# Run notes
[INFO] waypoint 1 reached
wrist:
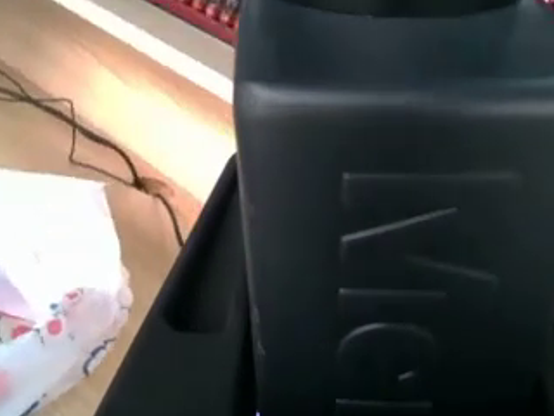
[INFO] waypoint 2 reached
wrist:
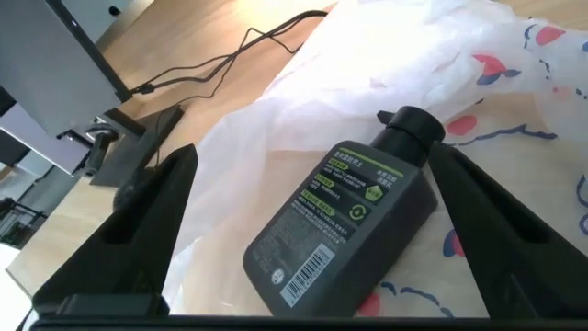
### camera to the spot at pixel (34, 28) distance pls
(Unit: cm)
It's 41.5 cm away.

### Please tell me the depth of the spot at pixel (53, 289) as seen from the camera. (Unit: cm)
The spot at pixel (53, 289) sits about 6.4 cm away.

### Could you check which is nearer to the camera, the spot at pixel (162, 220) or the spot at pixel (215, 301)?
Closer: the spot at pixel (162, 220)

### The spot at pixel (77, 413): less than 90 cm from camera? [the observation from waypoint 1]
Yes.

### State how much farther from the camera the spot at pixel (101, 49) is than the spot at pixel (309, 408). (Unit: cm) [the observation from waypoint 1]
Close to 62.2 cm.

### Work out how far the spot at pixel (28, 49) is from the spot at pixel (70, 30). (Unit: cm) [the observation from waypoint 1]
Roughly 10.2 cm in a straight line.

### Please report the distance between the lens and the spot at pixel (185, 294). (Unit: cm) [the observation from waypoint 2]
Roughly 26.6 cm.

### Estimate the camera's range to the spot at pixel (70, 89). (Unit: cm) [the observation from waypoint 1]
74.9 cm, roughly.

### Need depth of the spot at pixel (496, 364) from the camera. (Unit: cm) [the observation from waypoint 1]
6.7 cm, roughly.

